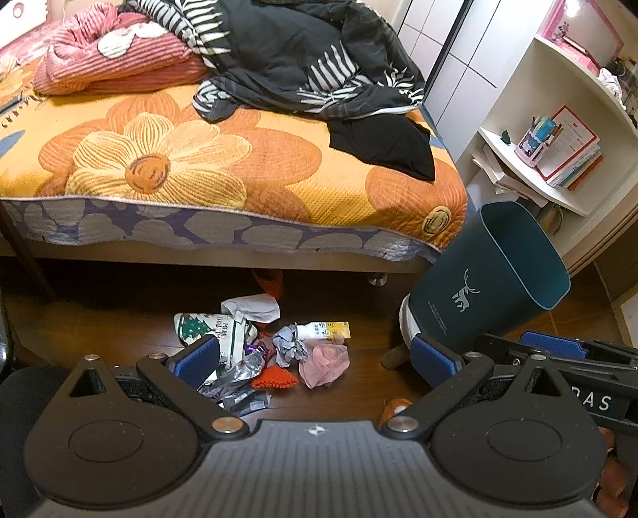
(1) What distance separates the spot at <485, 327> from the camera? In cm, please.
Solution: approximately 46.6 cm
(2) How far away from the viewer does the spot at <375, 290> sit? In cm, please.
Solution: approximately 87.4 cm
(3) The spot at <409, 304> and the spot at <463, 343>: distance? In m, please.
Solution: approximately 0.171 m
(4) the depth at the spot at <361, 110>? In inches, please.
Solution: approximately 22.2 in
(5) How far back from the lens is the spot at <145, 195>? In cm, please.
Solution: approximately 41.1 cm
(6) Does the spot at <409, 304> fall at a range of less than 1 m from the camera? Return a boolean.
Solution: true
